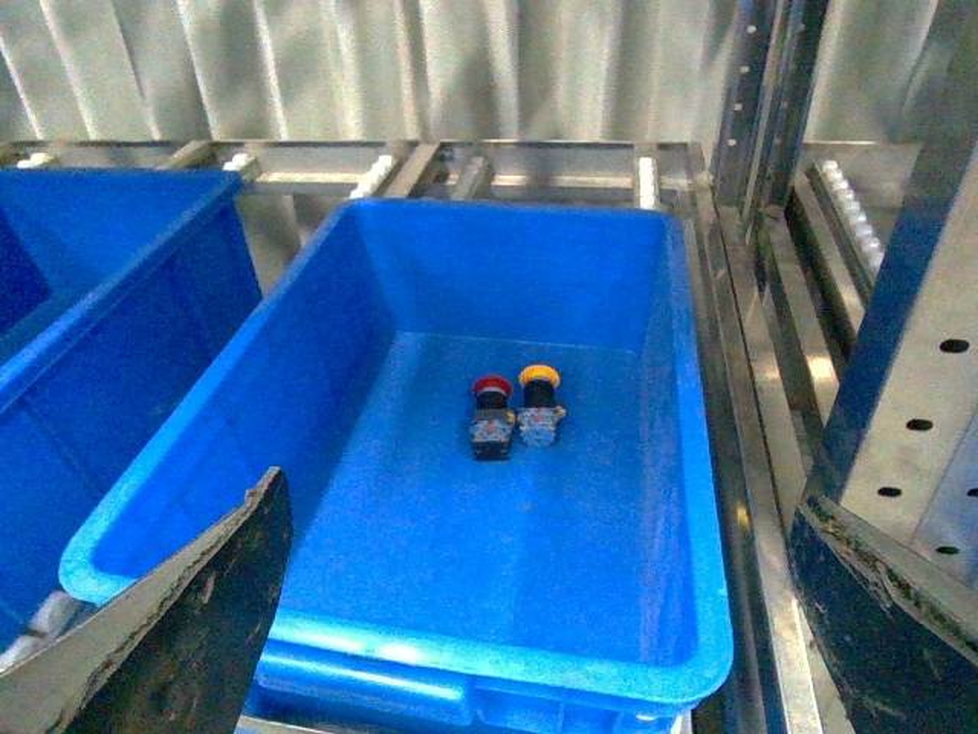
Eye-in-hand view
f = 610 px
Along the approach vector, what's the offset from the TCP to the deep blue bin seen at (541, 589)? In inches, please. About 9.7 inches along the axis.
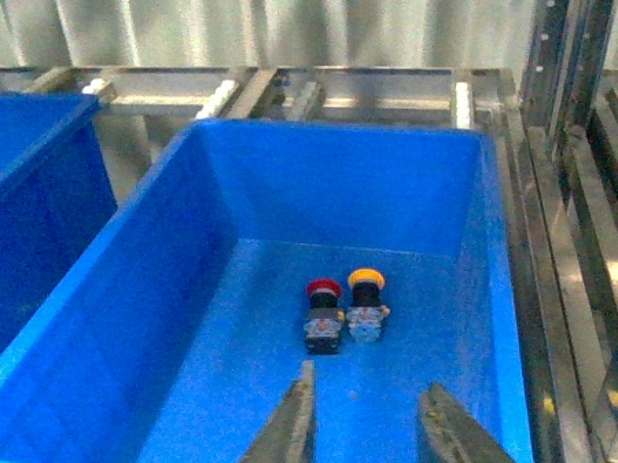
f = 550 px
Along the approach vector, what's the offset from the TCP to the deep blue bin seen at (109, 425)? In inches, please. About 10.2 inches along the axis.
